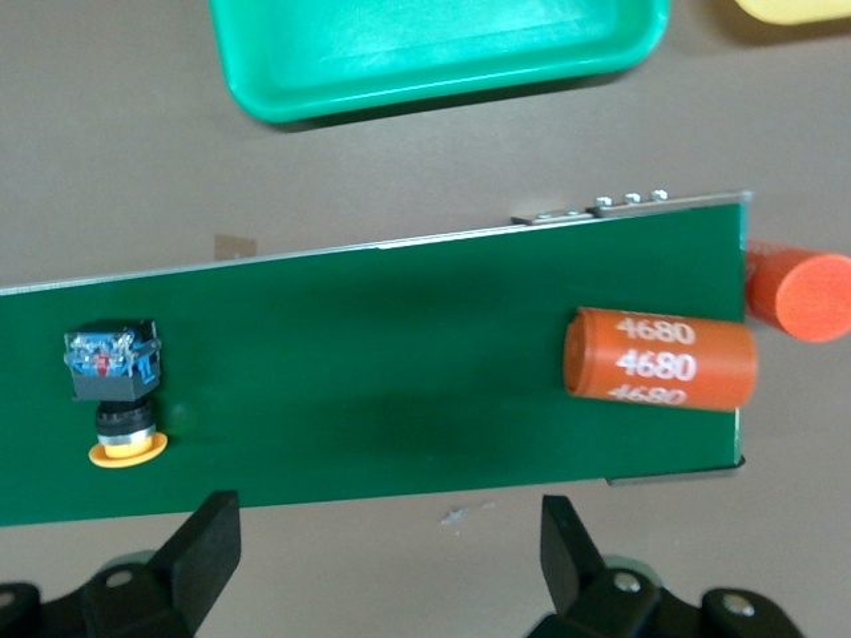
Side to side, the width of the orange cylinder at x=633, y=358 is about 5 centimeters.
Between the green tray at x=299, y=59 and the orange cylinder at x=633, y=358, the one closer to the camera is the orange cylinder.
Taking its longest dimension, the orange cylinder at x=633, y=358 measures about 10 centimeters.
